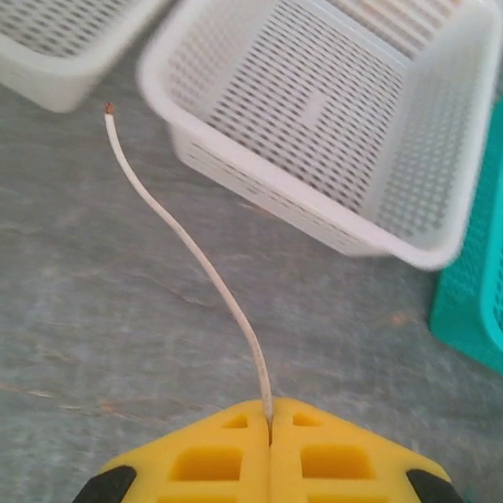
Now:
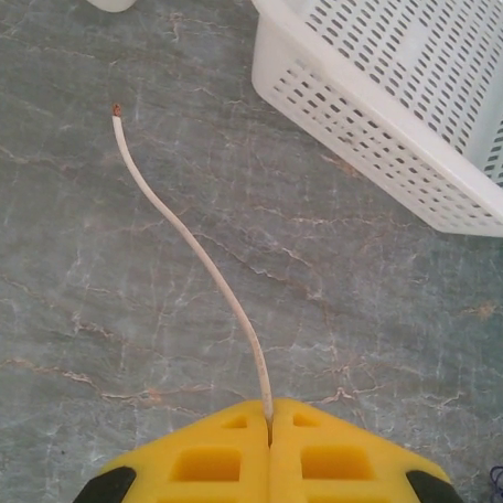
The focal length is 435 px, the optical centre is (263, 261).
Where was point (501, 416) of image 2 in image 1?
[420, 409]
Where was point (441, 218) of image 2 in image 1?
[341, 245]
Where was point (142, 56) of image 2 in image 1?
[87, 142]
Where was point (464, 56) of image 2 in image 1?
[361, 113]
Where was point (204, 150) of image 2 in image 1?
[140, 209]
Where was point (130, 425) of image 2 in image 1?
[86, 430]
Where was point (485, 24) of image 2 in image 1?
[378, 86]
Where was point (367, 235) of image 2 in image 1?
[284, 264]
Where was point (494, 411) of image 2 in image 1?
[414, 406]
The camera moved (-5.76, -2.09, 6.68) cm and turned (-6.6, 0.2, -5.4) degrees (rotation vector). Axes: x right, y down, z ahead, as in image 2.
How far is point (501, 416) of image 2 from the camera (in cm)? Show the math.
Same point in image 1: (420, 409)
Lens distortion: small
With the camera's turn undone = (420, 409) rotated by (6.6, -0.2, 5.4) degrees = (401, 368)
Disparity in x = 401 - 501 = -100 px
Pixels from centre = 401 - 263 = 138 px
Depth = (focal length * move right - pixels from centre * move ahead) / disparity = (435 * (-5.76) - 138 * 6.68) / (-100) = (-2505.6 - 921.84) / (-100) = -3427.44 / (-100) = 34.3 cm
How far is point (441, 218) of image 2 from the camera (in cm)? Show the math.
Same point in image 1: (341, 245)
Lens distortion: small
With the camera's turn undone = (341, 245) rotated by (6.6, -0.2, 5.4) degrees = (344, 202)
Disparity in x = 344 - 441 = -97 px
Pixels from centre = 344 - 263 = 81 px
Depth = (focal length * move right - pixels from centre * move ahead) / disparity = (435 * (-5.76) - 81 * 6.68) / (-97) = (-2505.6 - 541.08) / (-97) = -3046.68 / (-97) = 31.4 cm
